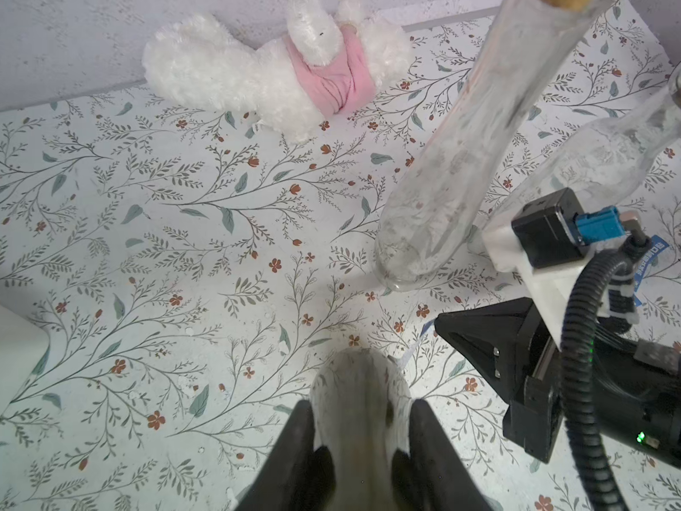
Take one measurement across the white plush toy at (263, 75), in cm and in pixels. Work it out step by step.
Actual size ≈ 29.9 cm
Endpoints: (158, 93), (411, 51)
Apparent size = √((411 − 158)² + (93 − 51)²) = 256 px
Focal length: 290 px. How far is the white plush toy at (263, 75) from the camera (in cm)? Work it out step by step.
Depth = focal length × actual size / apparent size = 290 × 29.9 / 256 = 33.9 cm
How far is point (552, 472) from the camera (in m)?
0.31
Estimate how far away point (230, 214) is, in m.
0.38
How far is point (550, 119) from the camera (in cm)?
43.8
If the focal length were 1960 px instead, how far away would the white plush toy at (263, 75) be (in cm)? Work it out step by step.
Depth = focal length × actual size / apparent size = 1960 × 29.9 / 256 = 228.9 cm
